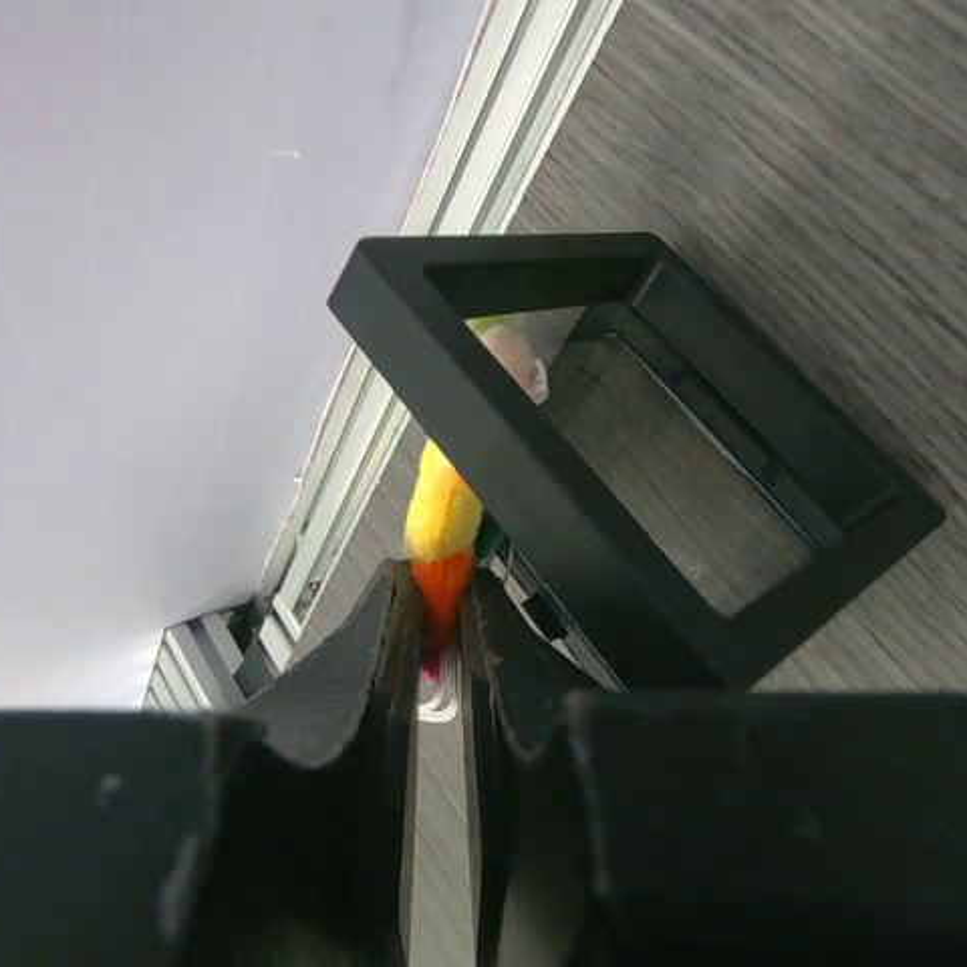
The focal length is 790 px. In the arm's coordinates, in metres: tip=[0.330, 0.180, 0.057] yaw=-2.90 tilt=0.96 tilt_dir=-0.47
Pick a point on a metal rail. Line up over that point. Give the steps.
Metal rail: pixel (482, 152)
Spot straight below the gripper: (582, 527)
Error right in the picture ≈ -0.045 m
Error up in the picture ≈ 0.082 m
Picture right, in the arm's axes = (cos(yaw), sin(yaw)) = (cos(-2.90), sin(-2.90)) = (-0.971, -0.239)
Picture up, in the arm's axes = (-sin(yaw), cos(yaw)) = (0.239, -0.971)
Move = error right · picture right + error up · picture up = -0.045 · (-0.971, -0.239) + 0.082 · (0.239, -0.971) = (0.063, -0.069) m
Target = tip + move = (0.330, 0.180) + (0.063, -0.069) = (0.393, 0.111) m
Distance to move = √(0.063² + (-0.069)²) = 0.093 m
Lined up before moving (within 0.02 m)? 0.093 ≥ 0.02, so no
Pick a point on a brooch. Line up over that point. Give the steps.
Brooch: pixel (440, 528)
Spot straight below the gripper: (582, 527)
Error right in the picture ≈ 0.015 m (measured parallel to the ground, though from here the point appears left of the landing spot)
Error up in the picture ≈ 0.019 m
Picture right, in the arm's axes = (cos(yaw), sin(yaw)) = (cos(-2.90), sin(-2.90)) = (-0.971, -0.239)
Picture up, in the arm's axes = (-sin(yaw), cos(yaw)) = (0.239, -0.971)
Move = error right · picture right + error up · picture up = 0.015 · (-0.971, -0.239) + 0.019 · (0.239, -0.971) = (-0.010, -0.022) m
Target = tip + move = (0.330, 0.180) + (-0.010, -0.022) = (0.320, 0.158) m
Distance to move = √((-0.010)² + (-0.022)²) = 0.024 m
Lined up before moving (within 0.02 m)? 0.024 ≥ 0.02, so no
